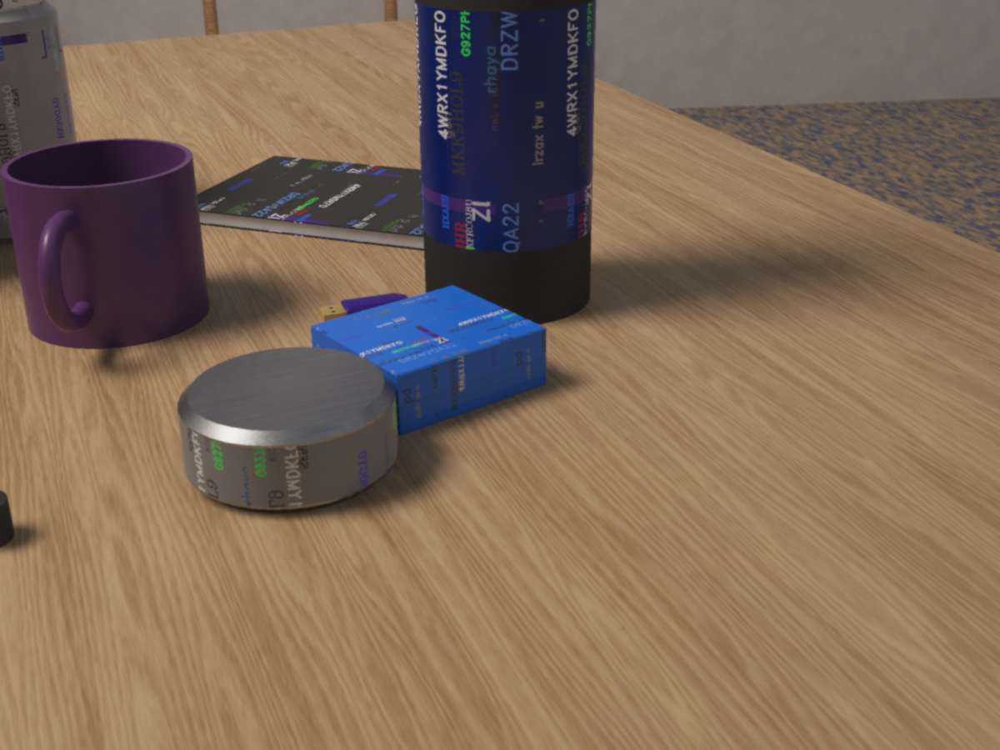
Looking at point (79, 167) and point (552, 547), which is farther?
point (79, 167)

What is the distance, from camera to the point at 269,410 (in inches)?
19.14

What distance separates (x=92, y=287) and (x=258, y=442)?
19.3cm

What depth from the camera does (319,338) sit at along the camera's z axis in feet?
1.887

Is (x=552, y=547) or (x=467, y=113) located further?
(x=467, y=113)

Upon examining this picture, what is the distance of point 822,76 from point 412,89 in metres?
3.273

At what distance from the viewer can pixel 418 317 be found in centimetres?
58.6

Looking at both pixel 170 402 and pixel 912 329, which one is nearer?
pixel 170 402

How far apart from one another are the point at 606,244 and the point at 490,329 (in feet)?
0.688

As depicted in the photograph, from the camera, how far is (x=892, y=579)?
0.441 metres

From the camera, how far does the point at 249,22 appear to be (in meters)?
3.904

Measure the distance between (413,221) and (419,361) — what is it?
9.88 inches

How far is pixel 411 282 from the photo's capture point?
70.7 cm

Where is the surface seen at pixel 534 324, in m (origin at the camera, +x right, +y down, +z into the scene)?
(0.016, -0.023, 0.576)

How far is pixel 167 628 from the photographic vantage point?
16.52 inches

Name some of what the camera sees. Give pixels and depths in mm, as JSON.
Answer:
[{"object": "mug", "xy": [107, 242], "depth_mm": 607}, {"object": "box", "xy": [442, 352], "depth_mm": 549}]

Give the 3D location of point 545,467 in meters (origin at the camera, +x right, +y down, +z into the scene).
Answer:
(0.018, 0.037, 0.515)

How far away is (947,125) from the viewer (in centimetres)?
390.2
